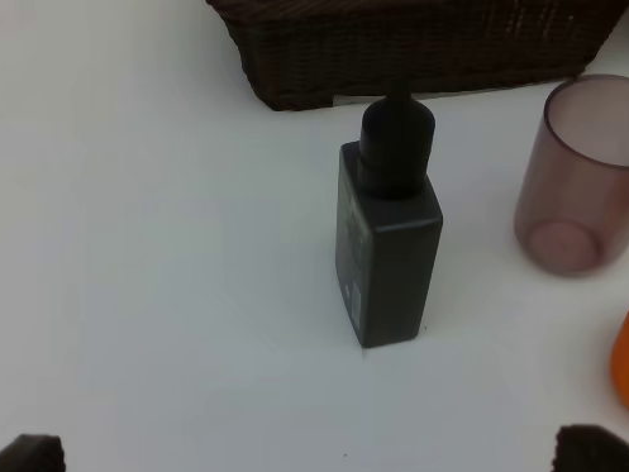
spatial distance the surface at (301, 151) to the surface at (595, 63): 9 inches
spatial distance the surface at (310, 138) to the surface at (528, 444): 10 inches
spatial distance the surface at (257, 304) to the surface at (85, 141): 7 inches
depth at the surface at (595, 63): 24 inches
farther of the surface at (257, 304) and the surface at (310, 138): the surface at (310, 138)
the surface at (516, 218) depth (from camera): 19 inches
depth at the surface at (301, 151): 21 inches
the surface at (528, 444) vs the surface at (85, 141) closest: the surface at (528, 444)
